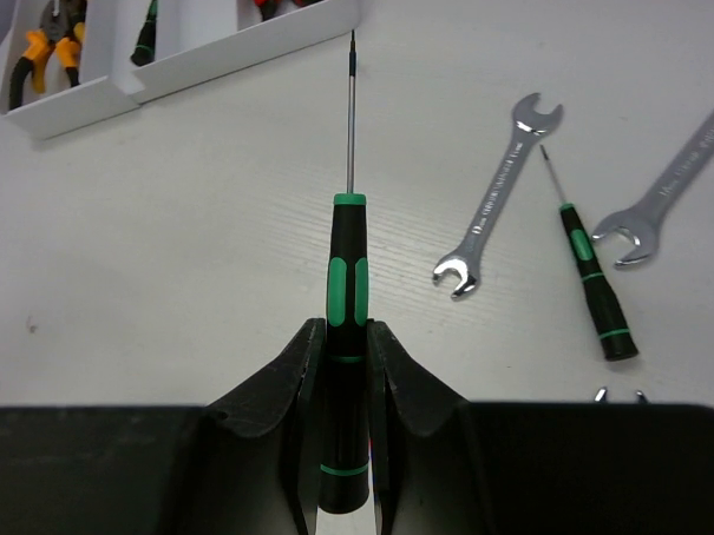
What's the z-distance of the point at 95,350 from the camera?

363 millimetres or so.

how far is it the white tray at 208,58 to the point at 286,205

Roughly 160 millimetres.

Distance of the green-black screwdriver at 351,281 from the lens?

Around 136 millimetres.

